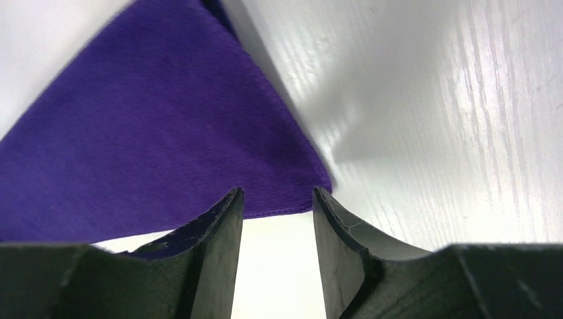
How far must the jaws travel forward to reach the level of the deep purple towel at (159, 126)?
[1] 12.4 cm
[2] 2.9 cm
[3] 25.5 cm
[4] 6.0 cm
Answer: [4] 6.0 cm
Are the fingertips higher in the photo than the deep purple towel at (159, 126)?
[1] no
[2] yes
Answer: [1] no
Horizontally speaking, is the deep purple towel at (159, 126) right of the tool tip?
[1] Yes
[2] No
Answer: [2] No
